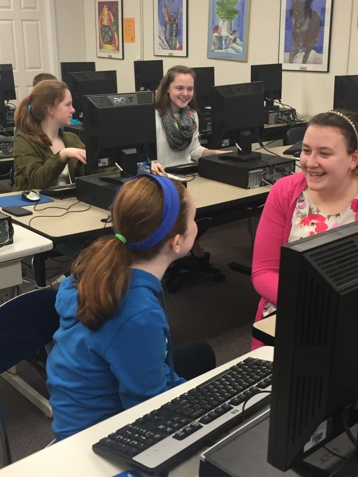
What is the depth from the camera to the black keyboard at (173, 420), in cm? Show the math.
Edge pixels: (102, 457), (272, 361)
True size across the view ≈ 37.8 cm
Size in the image = √((272 − 102)² + (457 − 361)²) = 195 px
Focal length ≈ 570 px
Distance = focal length × true size ÷ size in the image = 570 × 37.8 ÷ 195 = 110.5 cm
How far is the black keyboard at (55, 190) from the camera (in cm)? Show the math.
Edge pixels: (39, 193), (75, 187)
True size across the view ≈ 18.2 cm
Size in the image = √((75 − 39)² + (193 − 187)²) = 36 px
Distance = focal length × true size ÷ size in the image = 570 × 18.2 ÷ 36 = 288.2 cm
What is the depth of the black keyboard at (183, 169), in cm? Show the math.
Edge pixels: (165, 171), (198, 165)
True size across the view ≈ 19.5 cm
Size in the image = √((198 − 165)² + (171 − 165)²) = 34 px
Distance = focal length × true size ÷ size in the image = 570 × 19.5 ÷ 34 = 326.9 cm
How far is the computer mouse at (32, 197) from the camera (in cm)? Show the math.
Edge pixels: (21, 193), (40, 199)
True size across the view ≈ 9.4 cm
Size in the image = √((40 − 21)² + (199 − 193)²) = 20 px
Distance = focal length × true size ÷ size in the image = 570 × 9.4 ÷ 20 = 267.9 cm
